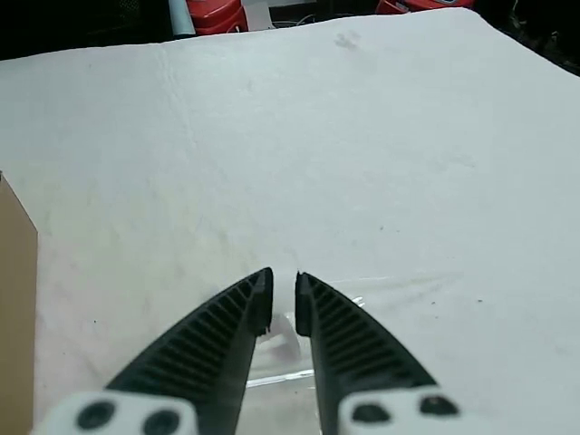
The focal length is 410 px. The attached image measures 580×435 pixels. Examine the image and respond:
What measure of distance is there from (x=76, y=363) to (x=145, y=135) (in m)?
0.174

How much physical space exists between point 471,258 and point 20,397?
0.793 ft

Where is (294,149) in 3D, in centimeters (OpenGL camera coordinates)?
(-0.4, 5.1, -30.8)

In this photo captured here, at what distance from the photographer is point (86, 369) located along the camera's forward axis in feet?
0.634

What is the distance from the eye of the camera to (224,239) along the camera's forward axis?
248 mm

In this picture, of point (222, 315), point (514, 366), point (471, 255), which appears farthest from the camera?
point (471, 255)

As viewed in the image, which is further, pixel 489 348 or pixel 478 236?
pixel 478 236

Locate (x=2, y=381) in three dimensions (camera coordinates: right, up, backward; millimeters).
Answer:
(-119, -66, -163)

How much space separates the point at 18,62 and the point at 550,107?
1.563ft

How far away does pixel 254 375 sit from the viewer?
196 millimetres

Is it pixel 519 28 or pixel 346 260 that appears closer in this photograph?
pixel 346 260

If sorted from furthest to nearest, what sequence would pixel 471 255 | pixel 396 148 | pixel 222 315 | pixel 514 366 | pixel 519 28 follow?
pixel 519 28
pixel 396 148
pixel 471 255
pixel 514 366
pixel 222 315

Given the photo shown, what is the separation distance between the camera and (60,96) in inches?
13.13

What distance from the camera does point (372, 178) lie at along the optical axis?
0.959 ft

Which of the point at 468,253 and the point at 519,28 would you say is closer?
the point at 468,253

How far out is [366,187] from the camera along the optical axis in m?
0.286

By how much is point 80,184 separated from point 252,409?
0.185 m

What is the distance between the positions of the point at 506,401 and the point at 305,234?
0.136 metres

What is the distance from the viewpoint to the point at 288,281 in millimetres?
231

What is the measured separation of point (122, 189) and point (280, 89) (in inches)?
6.52

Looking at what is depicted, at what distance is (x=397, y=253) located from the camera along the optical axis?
0.249 metres

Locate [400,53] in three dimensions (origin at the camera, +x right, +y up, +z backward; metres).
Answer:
(0.103, 0.167, -0.418)

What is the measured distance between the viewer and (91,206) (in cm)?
25.9
